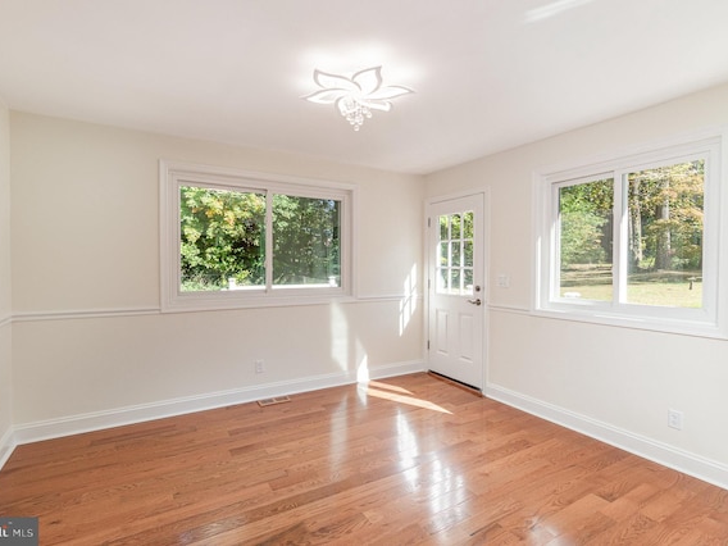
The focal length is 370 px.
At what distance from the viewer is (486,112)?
2687 mm

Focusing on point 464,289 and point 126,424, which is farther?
point 464,289

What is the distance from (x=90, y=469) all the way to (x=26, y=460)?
50 centimetres

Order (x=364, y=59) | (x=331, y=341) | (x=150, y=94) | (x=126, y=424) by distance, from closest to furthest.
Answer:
(x=364, y=59), (x=150, y=94), (x=126, y=424), (x=331, y=341)

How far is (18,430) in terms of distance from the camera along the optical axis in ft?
8.80

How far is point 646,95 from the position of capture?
240 centimetres

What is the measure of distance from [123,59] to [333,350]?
299 cm

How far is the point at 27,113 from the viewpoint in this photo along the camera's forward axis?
267cm

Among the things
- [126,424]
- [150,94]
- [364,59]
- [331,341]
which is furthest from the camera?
[331,341]

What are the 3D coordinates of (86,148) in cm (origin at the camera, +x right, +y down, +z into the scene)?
(-214, -96, 285)

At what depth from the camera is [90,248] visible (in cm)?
289

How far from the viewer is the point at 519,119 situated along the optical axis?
282cm

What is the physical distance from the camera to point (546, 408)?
322 cm

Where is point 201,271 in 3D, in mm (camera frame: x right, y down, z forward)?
(-1475, -18, 3381)

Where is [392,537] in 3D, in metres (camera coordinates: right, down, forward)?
(0.14, 1.27, 1.79)

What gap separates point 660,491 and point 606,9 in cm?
257

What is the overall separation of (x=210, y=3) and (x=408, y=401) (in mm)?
3285

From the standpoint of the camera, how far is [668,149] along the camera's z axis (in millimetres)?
2528

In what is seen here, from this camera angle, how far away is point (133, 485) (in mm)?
2220

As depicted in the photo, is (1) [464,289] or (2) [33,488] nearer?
(2) [33,488]

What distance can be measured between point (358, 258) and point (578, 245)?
6.92 feet

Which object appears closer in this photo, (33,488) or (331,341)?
(33,488)

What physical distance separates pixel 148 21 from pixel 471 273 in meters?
3.34
